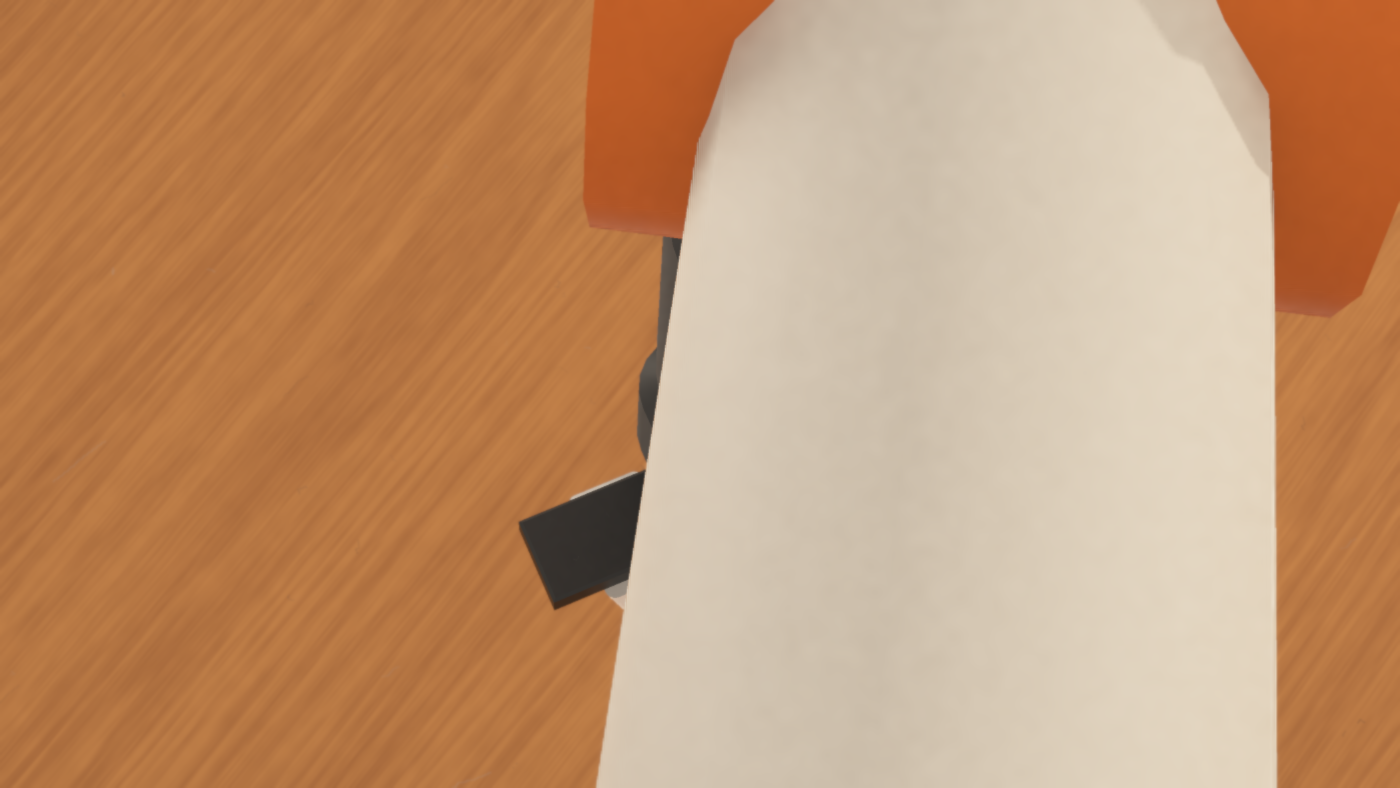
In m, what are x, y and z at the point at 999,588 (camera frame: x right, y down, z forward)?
(0.022, 0.014, 0.229)

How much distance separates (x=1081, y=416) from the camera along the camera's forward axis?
24.1 cm

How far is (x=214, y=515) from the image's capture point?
1.61 meters

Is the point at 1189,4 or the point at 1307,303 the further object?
the point at 1307,303

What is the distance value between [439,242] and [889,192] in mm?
1417

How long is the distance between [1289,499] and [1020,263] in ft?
4.61

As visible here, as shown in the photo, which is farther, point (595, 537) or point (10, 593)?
point (10, 593)

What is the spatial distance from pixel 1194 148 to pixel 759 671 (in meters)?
0.07

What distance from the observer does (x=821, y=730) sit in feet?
0.73

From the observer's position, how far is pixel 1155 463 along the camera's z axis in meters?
0.24

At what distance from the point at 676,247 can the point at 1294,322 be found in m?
1.32

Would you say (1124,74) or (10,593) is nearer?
(1124,74)

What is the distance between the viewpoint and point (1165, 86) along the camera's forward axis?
26.8 centimetres

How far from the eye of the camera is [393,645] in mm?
1587

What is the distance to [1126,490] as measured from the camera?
23.9 cm

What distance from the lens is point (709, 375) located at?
25.6 centimetres

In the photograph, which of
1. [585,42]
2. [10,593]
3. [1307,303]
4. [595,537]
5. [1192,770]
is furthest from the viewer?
[585,42]

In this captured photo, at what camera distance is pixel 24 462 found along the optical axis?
1.62m

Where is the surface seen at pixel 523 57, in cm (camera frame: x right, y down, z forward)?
(-9.6, -18.3, 170.2)

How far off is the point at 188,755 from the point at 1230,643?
1368 mm

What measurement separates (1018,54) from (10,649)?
1378 mm

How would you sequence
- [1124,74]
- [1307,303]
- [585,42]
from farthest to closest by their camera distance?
[585,42] → [1307,303] → [1124,74]

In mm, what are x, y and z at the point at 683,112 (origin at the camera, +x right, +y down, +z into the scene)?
(-2, -26, 289)
